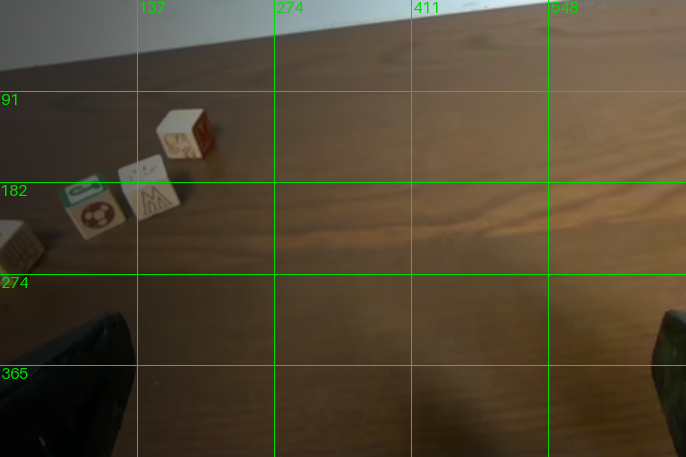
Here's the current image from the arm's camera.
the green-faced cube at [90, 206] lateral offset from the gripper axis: left 8 inches
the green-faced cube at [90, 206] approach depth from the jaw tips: 9 inches
